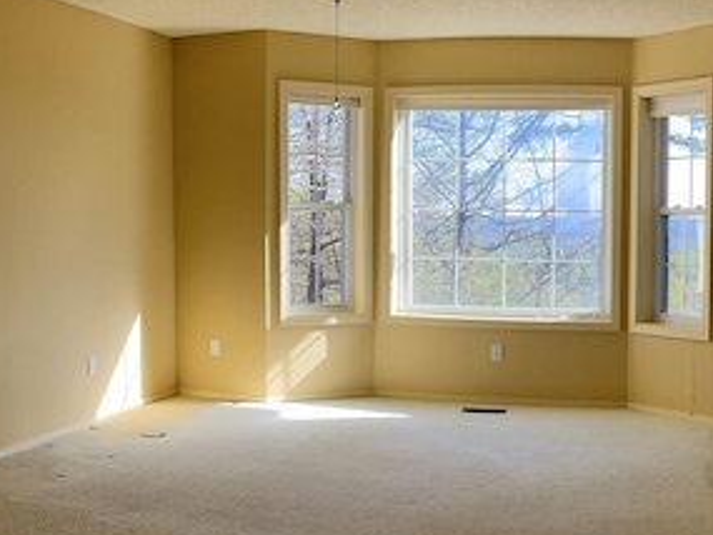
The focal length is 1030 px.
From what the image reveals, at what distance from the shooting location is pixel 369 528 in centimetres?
412

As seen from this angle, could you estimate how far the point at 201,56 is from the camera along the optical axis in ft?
23.4

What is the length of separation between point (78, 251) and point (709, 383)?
385 centimetres

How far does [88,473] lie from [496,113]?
3580mm

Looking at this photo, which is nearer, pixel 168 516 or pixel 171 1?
pixel 168 516

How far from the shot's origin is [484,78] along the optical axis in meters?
6.95

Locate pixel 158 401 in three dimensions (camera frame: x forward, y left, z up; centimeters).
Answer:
(707, 130, -90)

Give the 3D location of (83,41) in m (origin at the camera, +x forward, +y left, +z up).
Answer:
(6.28, 1.54, 1.29)

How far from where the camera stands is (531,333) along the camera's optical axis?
6.89 m

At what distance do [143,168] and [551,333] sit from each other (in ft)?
9.42

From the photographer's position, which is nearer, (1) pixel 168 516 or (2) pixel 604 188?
(1) pixel 168 516

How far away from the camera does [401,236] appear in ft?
23.8

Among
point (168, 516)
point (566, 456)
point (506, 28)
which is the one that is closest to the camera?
point (168, 516)

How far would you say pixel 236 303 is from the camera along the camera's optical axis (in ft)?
23.2

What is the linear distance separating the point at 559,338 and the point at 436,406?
947 millimetres

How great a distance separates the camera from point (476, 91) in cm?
696

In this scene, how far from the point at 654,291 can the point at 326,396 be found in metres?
2.35

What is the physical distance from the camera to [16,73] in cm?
572

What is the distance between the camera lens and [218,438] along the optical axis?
19.2ft

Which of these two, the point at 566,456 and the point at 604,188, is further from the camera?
the point at 604,188

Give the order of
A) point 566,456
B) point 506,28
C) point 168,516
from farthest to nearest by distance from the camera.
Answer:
point 506,28, point 566,456, point 168,516

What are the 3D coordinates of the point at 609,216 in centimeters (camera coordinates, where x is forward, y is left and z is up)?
(673, -168, 34)

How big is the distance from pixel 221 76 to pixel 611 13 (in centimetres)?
262
